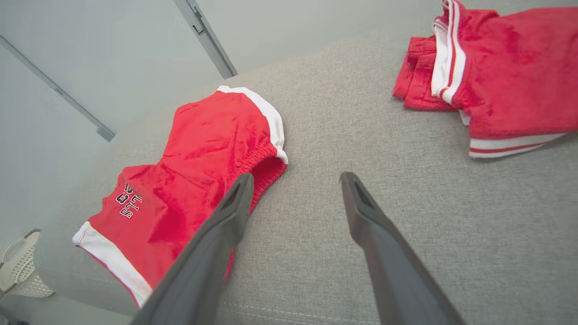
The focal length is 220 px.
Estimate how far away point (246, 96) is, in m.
0.33
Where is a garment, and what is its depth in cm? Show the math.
Pixel: (226, 136)
Opposite edges: (112, 273), (267, 102)
Size in pixels = √((267 − 112)² + (273 − 102)²) = 231 px
Actual size ≈ 29.3 cm
Distance = focal length × actual size ÷ size in pixels = 220 × 29.3 ÷ 231 = 27.9 cm
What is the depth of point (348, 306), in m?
0.17
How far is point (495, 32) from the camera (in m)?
0.22
